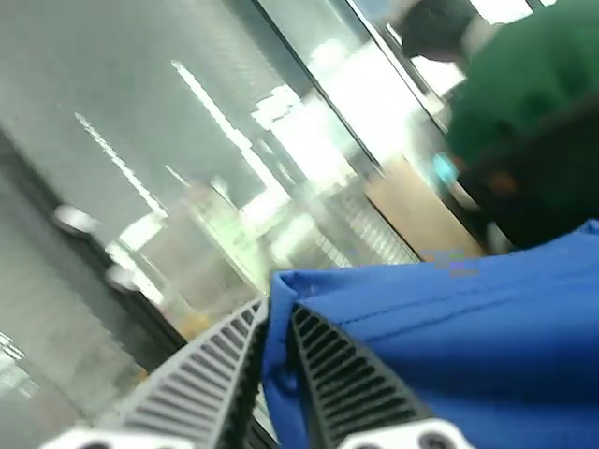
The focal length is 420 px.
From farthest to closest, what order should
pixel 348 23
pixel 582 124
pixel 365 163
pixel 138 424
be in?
pixel 348 23 → pixel 365 163 → pixel 582 124 → pixel 138 424

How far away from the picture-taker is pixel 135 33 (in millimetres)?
973

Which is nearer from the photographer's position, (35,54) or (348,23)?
(35,54)

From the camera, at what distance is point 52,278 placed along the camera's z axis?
0.615 m

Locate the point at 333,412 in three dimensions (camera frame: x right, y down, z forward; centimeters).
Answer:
(0.7, 3.8, 8.6)

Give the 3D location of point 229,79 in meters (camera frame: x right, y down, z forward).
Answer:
(-0.190, -0.389, 1.137)

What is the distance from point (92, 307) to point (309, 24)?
1381mm

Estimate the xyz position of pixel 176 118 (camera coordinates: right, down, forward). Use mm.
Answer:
(-274, -235, 934)

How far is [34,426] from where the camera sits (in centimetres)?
52.0

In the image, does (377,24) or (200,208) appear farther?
(377,24)

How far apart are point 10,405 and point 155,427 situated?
22.70 inches

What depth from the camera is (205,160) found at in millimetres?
935

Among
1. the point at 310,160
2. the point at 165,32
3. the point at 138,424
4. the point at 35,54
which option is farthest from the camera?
the point at 310,160

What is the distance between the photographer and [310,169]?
3.937 feet

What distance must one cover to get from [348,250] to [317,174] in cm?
24.0

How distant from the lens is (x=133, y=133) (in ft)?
2.740

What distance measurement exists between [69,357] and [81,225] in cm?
18.8

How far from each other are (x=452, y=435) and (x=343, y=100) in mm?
1535

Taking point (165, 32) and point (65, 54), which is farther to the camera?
point (165, 32)

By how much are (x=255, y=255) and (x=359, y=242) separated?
15.35 inches

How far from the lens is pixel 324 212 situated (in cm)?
114.6

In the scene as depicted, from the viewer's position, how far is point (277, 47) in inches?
55.19

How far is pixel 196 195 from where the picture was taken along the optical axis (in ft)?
2.859
